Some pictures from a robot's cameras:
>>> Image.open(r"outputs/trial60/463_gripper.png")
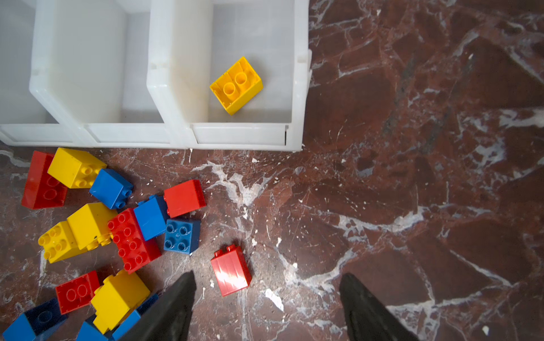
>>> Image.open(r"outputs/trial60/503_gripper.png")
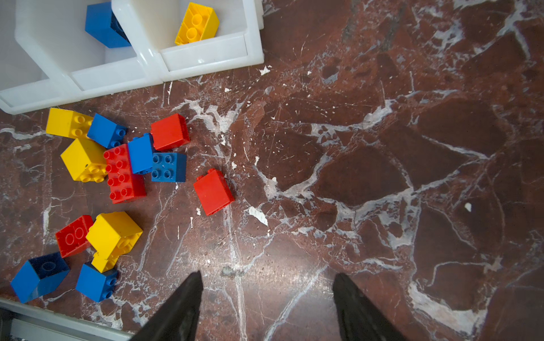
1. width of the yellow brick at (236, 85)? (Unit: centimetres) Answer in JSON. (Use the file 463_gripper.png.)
{"answer_cm": 4.9}
